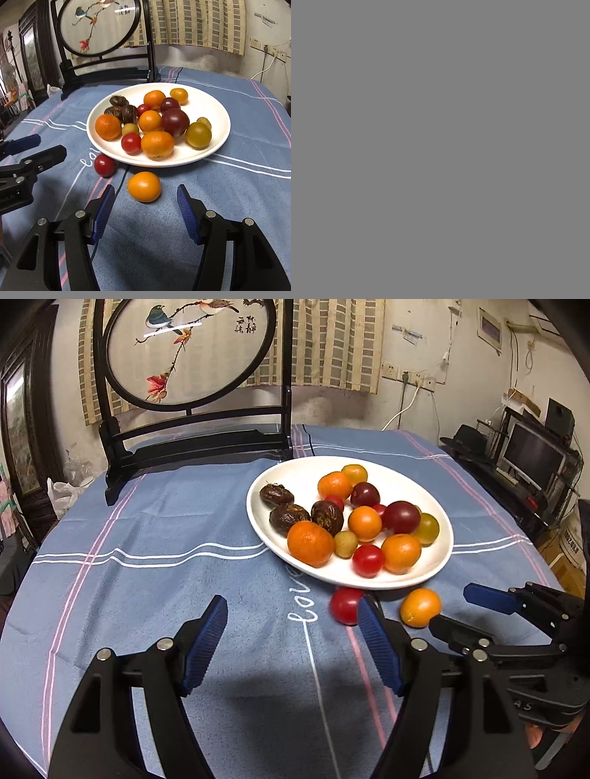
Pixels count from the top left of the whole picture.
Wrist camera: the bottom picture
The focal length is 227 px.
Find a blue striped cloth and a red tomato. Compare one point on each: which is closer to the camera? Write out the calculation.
Blue striped cloth: pixel (148, 558), depth ≈ 22.4 cm
Red tomato: pixel (346, 606), depth ≈ 17.2 cm
Comparison: 17.2 < 22.4
Closer: red tomato
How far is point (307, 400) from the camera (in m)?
0.924
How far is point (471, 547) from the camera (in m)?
0.252
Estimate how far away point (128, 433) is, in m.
0.306
